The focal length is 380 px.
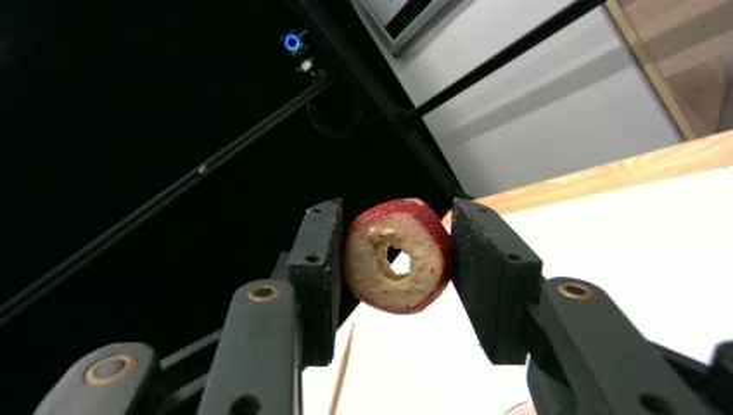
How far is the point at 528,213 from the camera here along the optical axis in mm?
453

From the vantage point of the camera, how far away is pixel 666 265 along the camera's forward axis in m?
0.263

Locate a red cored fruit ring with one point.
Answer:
[398, 256]

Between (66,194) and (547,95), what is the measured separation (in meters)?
1.644

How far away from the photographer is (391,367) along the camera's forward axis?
38.4 centimetres

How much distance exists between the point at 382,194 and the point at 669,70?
1069 millimetres

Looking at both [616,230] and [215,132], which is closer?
[616,230]

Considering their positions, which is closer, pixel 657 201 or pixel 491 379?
pixel 491 379

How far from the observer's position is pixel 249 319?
0.198 feet

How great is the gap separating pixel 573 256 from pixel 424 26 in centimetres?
147.4

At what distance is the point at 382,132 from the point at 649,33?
0.957m

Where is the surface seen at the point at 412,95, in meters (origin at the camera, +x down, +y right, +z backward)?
(-0.530, 0.222, -1.792)

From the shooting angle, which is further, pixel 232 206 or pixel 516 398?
pixel 232 206

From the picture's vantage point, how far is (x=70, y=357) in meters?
0.951

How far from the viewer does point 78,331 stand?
0.964 meters

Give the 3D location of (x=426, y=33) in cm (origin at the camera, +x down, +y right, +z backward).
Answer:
(-73.2, 25.5, -158.1)

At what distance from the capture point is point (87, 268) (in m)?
0.986

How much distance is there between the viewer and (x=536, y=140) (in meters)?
1.608
